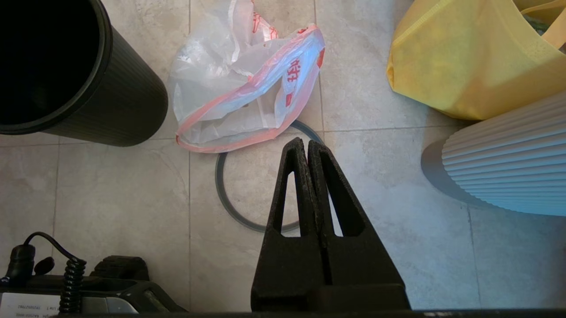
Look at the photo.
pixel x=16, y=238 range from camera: 24.6 in
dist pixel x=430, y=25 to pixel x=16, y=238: 38.6 in
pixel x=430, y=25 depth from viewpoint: 20.0 in
